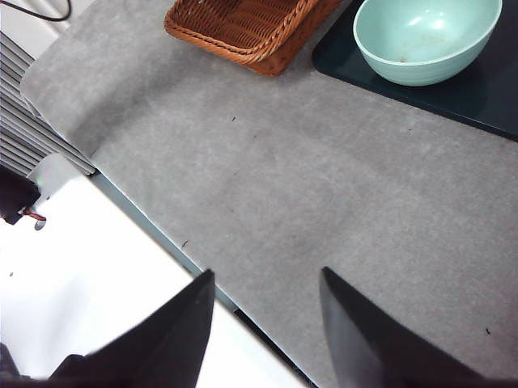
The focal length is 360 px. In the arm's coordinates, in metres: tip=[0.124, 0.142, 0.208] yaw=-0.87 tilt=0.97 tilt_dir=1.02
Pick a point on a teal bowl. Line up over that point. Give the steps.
Teal bowl: pixel (416, 42)
Going straight down, the gripper lands at: (367, 352)
Gap right in the picture ~ 0.089 m
Gap up in the picture ~ 0.290 m
Picture right, in the arm's axes = (cos(yaw), sin(yaw)) = (cos(-0.87), sin(-0.87)) = (0.645, -0.764)
Picture up, in the arm's axes = (-sin(yaw), cos(yaw)) = (0.764, 0.645)
Move = gap right * picture right + gap up * picture up = 0.089 * (0.645, -0.764) + 0.290 * (0.764, 0.645) = (0.279, 0.119) m
Target = tip + move = (0.124, 0.142) + (0.279, 0.119) = (0.403, 0.261) m
Distance to move = sqrt(0.279**2 + 0.119**2) = 0.303 m
Already lined up (within 0.02 m)? 0.303 >= 0.02, so no
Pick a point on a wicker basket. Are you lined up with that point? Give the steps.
Wicker basket: pixel (245, 40)
Going straight down, the gripper lands at: (367, 352)
Gap right in the picture ~ -0.104 m
Gap up in the picture ~ 0.377 m
Picture right, in the arm's axes = (cos(yaw), sin(yaw)) = (cos(-0.87), sin(-0.87)) = (0.645, -0.764)
Picture up, in the arm's axes = (-sin(yaw), cos(yaw)) = (0.764, 0.645)
Move = gap right * picture right + gap up * picture up = -0.104 * (0.645, -0.764) + 0.377 * (0.764, 0.645) = (0.221, 0.323) m
Target = tip + move = (0.124, 0.142) + (0.221, 0.323) = (0.345, 0.465) m
Distance to move = sqrt(0.221**2 + 0.323**2) = 0.391 m
Lined up (within 0.02 m)? 0.391 >= 0.02, so no
